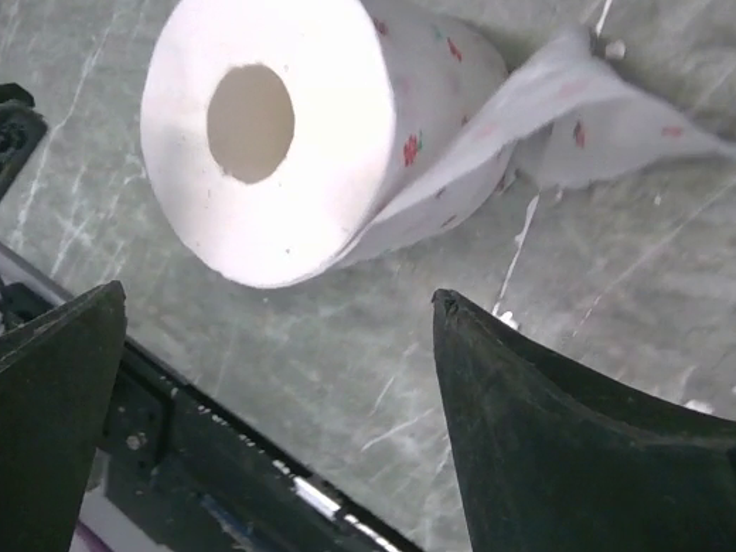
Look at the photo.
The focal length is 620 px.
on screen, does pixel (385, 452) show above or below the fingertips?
In the image, pixel (385, 452) is below the fingertips.
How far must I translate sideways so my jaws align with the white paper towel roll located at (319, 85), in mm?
I'd say 12 millimetres to the right.
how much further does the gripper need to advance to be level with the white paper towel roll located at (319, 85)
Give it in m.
0.069 metres more.
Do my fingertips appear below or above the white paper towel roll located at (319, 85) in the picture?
In the picture, the fingertips are below the white paper towel roll located at (319, 85).
